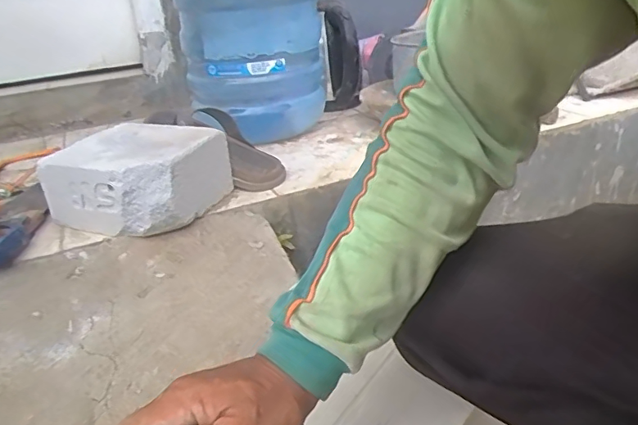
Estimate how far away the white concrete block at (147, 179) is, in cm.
73.0
